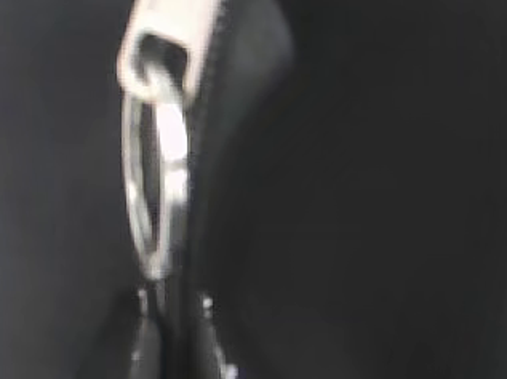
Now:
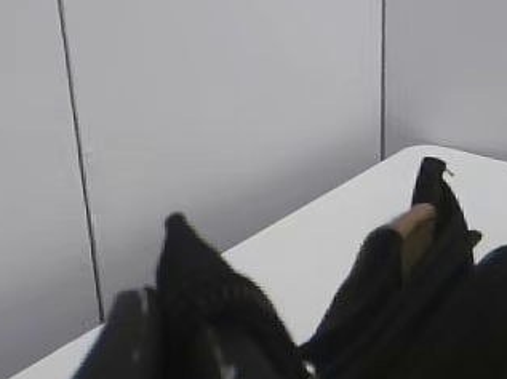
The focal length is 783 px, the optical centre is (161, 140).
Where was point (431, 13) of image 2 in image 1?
out of view
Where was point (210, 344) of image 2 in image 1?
on the gripper
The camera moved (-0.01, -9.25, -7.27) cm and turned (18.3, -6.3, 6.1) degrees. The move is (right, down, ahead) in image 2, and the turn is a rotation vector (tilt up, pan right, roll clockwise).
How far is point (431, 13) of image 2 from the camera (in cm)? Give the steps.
Match in image 1: out of view, so can't triangulate
Depth by eye ≈ 85.9 cm
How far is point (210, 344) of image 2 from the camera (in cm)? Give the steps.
Match in image 1: it moves with the camera, so can't triangulate
Depth by eye ≈ 9.8 cm
